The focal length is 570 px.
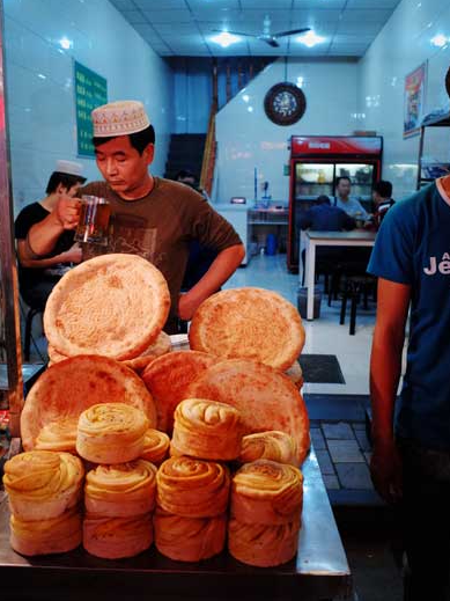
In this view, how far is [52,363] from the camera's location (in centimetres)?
138

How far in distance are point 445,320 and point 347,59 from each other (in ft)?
40.9

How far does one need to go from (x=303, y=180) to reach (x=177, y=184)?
8.54 metres

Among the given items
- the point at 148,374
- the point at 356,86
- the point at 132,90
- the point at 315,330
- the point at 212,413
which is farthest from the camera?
the point at 356,86

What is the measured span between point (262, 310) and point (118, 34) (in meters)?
8.15

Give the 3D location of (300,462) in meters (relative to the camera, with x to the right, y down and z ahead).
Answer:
(0.17, 0.36, 1.24)

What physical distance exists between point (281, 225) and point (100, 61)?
6449 mm

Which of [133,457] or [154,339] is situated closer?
[133,457]

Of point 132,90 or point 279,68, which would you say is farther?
point 279,68

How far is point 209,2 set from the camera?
318 inches

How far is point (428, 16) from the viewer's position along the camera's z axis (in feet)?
21.7

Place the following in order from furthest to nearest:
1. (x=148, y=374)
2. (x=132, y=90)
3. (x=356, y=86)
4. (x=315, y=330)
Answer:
1. (x=356, y=86)
2. (x=132, y=90)
3. (x=315, y=330)
4. (x=148, y=374)

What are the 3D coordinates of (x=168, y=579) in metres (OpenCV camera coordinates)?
(-0.10, 0.48, 0.98)

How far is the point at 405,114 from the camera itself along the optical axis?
7.68 meters

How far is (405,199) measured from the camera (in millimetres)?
1410

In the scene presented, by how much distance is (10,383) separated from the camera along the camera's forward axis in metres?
1.40

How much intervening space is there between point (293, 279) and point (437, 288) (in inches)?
323

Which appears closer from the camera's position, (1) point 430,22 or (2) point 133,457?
(2) point 133,457

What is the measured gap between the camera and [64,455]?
1.07 m

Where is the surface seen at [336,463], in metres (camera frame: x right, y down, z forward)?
(0.63, 0.93, 3.20)

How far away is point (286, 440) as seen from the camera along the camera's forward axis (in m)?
1.16

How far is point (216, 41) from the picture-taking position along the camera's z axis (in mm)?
10609

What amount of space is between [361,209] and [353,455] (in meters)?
6.98
